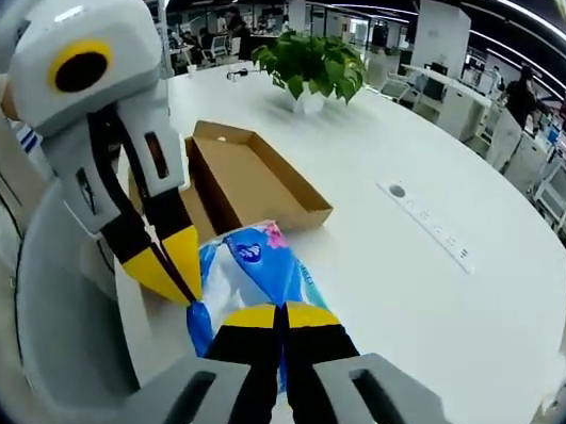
camera to the surface at (x=148, y=109) distance pls
Answer: about 3.7 inches
camera to the surface at (x=346, y=158) distance pls
Answer: about 21.5 inches
camera to the surface at (x=201, y=106) distance pls
Answer: about 31.7 inches
camera to the surface at (x=160, y=111) distance pls
Answer: about 3.9 inches
camera to the surface at (x=402, y=120) distance pls
Answer: about 29.6 inches
camera to the surface at (x=168, y=136) distance pls
Answer: about 4.1 inches
Let me know the depth of the surface at (x=199, y=284).
Answer: about 4.7 inches
